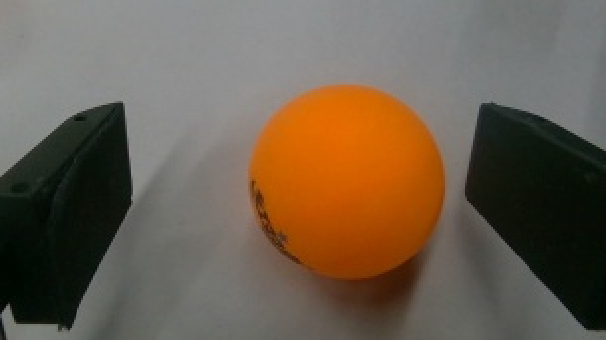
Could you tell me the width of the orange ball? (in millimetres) 36
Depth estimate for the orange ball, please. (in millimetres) 75
